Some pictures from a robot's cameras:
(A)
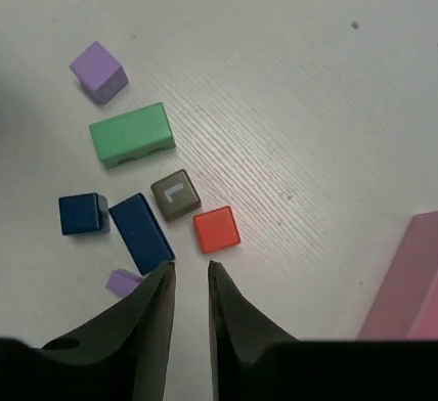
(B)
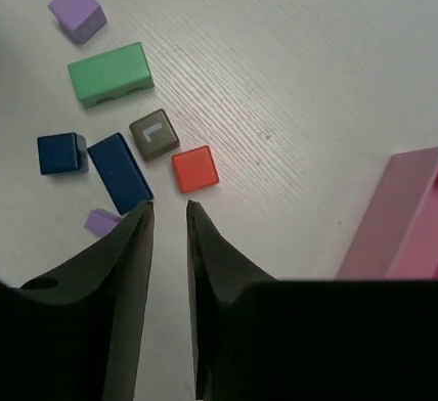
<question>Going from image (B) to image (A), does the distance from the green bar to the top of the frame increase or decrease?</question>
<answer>increase</answer>
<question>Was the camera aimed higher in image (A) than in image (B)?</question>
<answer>yes</answer>
